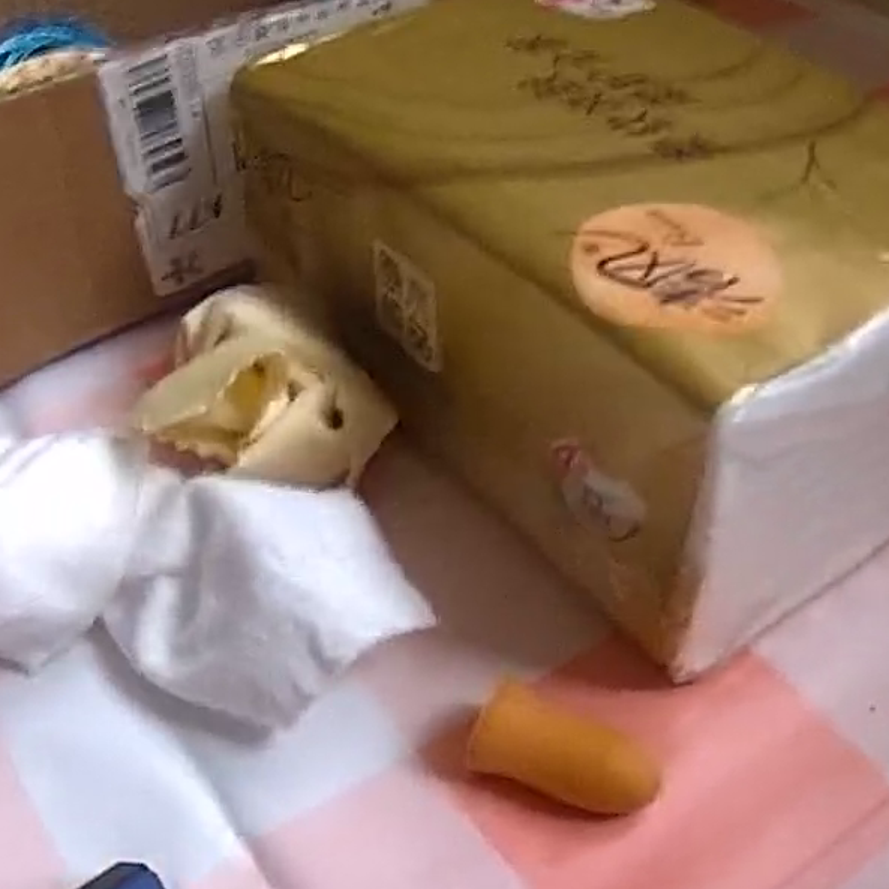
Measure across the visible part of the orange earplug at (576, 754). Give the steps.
Physical span ≈ 2.8 cm
Endpoints: (476, 719), (658, 784)
Apparent span = √((658 − 476)² + (784 − 719)²) = 193 px
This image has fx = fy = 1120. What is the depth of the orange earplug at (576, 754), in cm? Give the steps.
Distance = focal length × physical span ÷ apparent span = 1120 × 2.8 ÷ 193 = 16.2 cm
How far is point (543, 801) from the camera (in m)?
0.165
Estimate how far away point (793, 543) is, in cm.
16.7
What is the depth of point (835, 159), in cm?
16.8
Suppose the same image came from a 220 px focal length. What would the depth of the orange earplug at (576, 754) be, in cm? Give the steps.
Distance = focal length × physical span ÷ apparent span = 220 × 2.8 ÷ 193 = 3.2 cm
